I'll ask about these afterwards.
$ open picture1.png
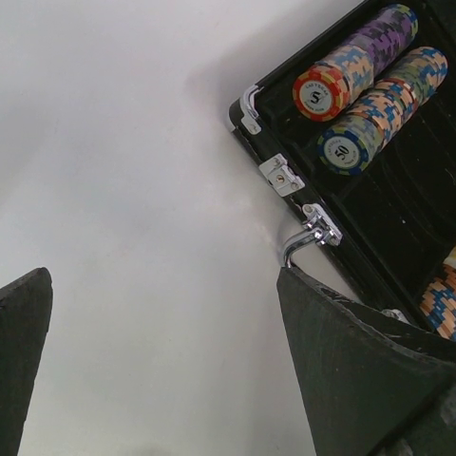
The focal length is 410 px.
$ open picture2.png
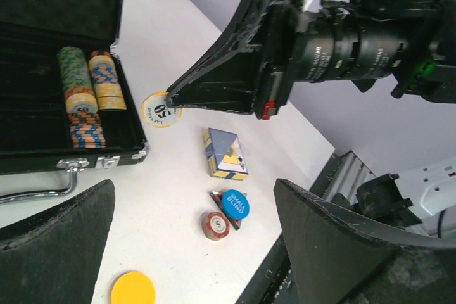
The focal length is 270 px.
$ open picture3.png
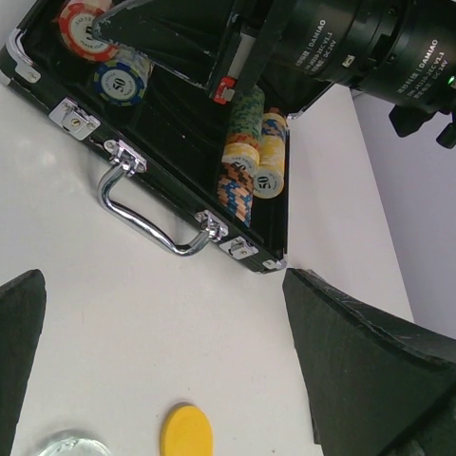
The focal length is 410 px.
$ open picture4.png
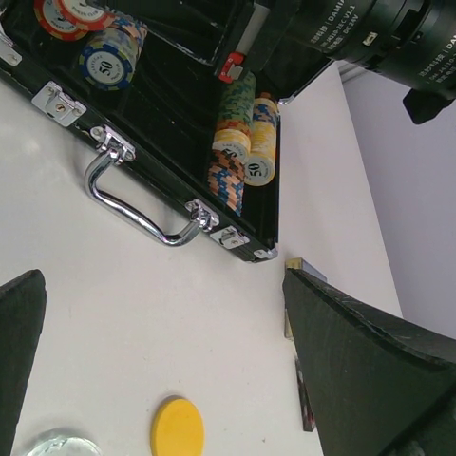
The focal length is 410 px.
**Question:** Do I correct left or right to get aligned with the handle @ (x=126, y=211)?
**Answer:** Left

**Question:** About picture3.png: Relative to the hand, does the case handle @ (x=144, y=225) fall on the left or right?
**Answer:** Left

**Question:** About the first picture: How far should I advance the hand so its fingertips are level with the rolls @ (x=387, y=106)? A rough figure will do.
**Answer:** 178 mm

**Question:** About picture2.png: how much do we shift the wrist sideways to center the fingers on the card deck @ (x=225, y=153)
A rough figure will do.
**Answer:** Right 51 mm

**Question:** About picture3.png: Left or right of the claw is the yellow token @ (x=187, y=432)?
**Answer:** Right

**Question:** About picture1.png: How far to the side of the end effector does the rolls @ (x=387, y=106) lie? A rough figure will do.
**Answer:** Right 163 mm

